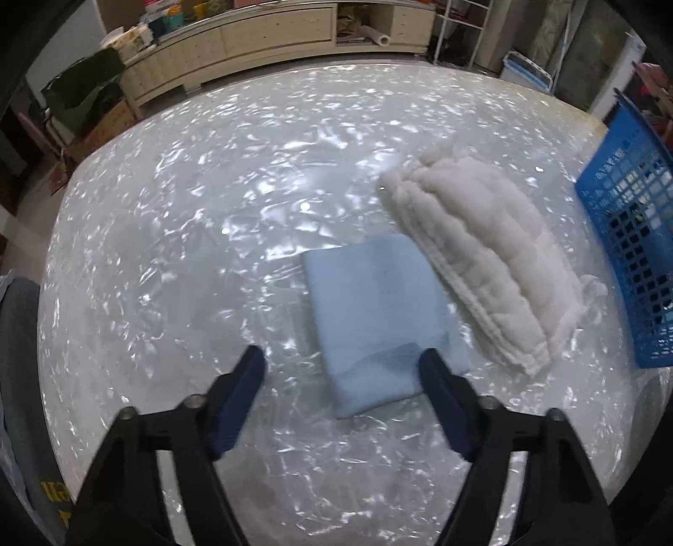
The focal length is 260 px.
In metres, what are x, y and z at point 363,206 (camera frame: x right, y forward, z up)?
(0.015, 0.155, 0.047)

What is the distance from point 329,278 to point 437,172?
9.3 cm

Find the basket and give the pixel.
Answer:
[631,235]

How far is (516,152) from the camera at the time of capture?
18.8 cm

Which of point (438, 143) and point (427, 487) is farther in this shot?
point (438, 143)

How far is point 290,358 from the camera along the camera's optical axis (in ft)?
0.406

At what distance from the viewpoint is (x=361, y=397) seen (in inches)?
4.17

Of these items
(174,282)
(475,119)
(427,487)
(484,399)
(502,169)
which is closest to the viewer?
(484,399)

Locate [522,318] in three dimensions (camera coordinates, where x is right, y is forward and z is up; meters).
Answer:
(0.098, 0.113, -0.020)

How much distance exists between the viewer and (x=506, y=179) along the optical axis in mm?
143

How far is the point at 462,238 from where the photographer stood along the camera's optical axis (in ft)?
0.418

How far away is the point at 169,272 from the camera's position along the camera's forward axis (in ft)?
0.448

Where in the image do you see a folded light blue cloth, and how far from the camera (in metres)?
(374,310), 0.122 metres

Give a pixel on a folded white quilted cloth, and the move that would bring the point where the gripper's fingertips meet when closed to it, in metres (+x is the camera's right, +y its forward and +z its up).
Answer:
[483, 260], offset (0.077, -0.007, 0.046)

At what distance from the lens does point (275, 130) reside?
180 mm

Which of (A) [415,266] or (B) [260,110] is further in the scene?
(B) [260,110]

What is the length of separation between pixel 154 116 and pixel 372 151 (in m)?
0.268

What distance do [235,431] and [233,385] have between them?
1.7 cm

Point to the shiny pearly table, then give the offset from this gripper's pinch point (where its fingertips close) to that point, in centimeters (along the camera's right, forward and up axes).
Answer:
(189, 252), offset (-9.4, 1.1, 5.3)

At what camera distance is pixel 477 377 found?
121mm

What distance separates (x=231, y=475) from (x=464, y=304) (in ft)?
0.530
